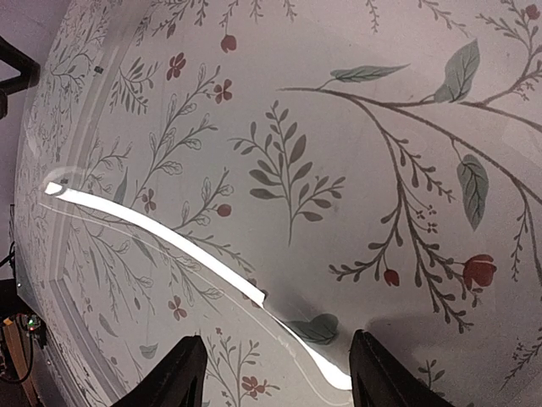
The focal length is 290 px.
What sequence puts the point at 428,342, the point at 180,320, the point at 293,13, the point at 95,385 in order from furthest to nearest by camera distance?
the point at 95,385, the point at 180,320, the point at 293,13, the point at 428,342

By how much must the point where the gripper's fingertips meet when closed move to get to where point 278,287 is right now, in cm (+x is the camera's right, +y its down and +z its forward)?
(0.1, -1.8, 2.0)

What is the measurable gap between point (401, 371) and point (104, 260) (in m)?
0.204

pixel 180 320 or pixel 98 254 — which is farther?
pixel 98 254

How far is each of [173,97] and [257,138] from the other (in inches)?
2.56

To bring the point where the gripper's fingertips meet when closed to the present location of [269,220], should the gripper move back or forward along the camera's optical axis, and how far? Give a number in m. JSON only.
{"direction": "forward", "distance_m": 0.022}

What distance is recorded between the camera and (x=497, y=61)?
0.070 meters

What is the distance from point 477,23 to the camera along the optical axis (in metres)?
0.072

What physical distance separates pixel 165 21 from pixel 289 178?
14.2 cm

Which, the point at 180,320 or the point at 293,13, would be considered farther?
the point at 180,320

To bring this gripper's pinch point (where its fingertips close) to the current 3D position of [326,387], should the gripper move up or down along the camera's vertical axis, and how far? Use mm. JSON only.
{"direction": "down", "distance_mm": 24}

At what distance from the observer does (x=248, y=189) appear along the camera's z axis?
120 mm

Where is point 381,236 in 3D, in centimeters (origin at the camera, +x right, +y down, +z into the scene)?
(3.7, 1.2, 9.3)

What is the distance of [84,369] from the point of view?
0.776 feet

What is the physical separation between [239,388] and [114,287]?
11.7 cm

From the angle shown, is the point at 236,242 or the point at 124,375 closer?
the point at 236,242

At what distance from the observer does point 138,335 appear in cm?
16.7

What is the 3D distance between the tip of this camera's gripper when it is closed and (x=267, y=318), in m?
0.023

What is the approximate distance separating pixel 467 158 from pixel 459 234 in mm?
24

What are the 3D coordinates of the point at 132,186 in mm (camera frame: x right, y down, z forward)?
(-87, -9, 166)

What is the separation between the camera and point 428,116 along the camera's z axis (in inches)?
3.31

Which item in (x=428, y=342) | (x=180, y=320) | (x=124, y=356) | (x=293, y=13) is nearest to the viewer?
(x=428, y=342)

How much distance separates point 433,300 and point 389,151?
0.173 feet

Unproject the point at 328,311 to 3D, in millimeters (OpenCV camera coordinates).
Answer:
(21, 41, 102)

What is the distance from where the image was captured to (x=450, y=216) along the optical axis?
81mm

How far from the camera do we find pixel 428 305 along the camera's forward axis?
0.084 meters

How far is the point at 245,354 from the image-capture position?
12.1 cm
